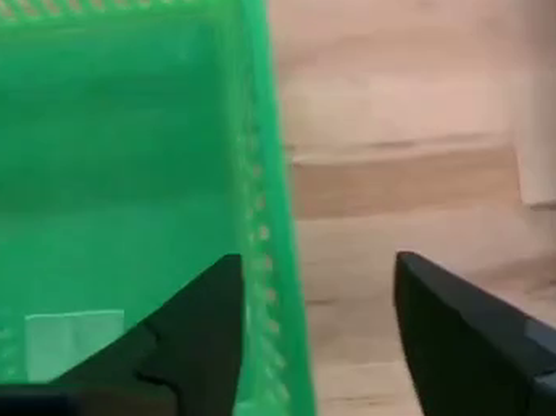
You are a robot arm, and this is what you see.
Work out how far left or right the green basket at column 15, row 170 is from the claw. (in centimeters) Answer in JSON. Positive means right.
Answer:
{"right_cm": -9.2}
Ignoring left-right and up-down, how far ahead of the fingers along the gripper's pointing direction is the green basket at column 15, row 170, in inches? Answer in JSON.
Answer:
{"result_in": 2.3}
